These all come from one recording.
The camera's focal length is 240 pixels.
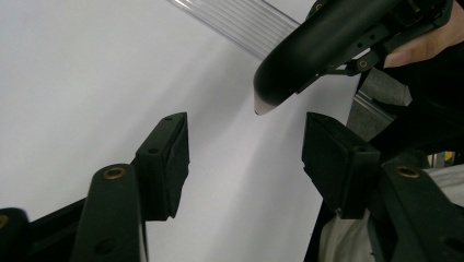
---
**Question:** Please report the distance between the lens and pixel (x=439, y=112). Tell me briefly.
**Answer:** Estimated at 33 cm.

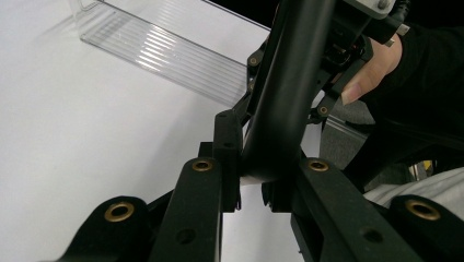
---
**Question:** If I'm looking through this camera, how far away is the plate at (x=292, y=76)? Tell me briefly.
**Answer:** Roughly 7 cm.

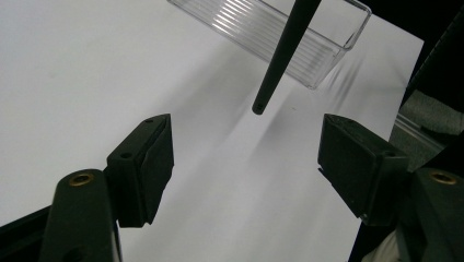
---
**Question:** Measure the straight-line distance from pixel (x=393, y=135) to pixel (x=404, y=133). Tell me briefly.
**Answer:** Approximately 7 cm.

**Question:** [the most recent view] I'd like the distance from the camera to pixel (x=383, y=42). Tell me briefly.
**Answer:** Around 39 cm.

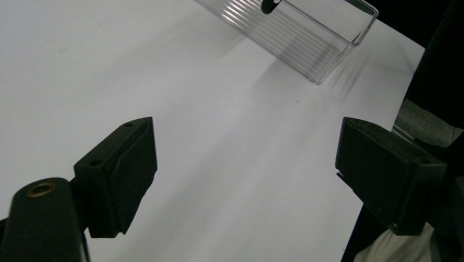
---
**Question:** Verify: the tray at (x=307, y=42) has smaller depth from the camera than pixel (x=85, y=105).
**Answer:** No

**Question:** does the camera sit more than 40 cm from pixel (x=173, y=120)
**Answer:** No

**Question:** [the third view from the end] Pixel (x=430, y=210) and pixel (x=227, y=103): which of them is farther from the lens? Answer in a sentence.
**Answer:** That would be pixel (x=227, y=103).

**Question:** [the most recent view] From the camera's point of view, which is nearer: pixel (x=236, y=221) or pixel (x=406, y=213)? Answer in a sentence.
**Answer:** Pixel (x=406, y=213) is nearer.

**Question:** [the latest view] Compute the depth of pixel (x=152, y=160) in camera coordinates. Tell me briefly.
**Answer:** Looks like 10 cm.

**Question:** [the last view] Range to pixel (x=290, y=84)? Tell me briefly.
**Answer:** Somewhere near 31 cm.

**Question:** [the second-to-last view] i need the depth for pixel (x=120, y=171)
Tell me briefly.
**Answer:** About 7 cm from the camera.

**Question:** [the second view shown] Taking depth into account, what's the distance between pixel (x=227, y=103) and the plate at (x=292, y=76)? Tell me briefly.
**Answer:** approx 26 cm

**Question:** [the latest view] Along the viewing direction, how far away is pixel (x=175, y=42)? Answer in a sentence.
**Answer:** The depth is 30 cm.

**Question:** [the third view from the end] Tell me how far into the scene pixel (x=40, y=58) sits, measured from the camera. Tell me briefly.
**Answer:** 28 cm.

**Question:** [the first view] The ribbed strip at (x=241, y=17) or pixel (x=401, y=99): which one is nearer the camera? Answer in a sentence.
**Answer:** I'd say the ribbed strip at (x=241, y=17).

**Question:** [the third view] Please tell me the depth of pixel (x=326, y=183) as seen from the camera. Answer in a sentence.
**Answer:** The depth is 25 cm.

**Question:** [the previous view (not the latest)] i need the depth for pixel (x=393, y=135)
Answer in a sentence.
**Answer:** That's 117 cm.

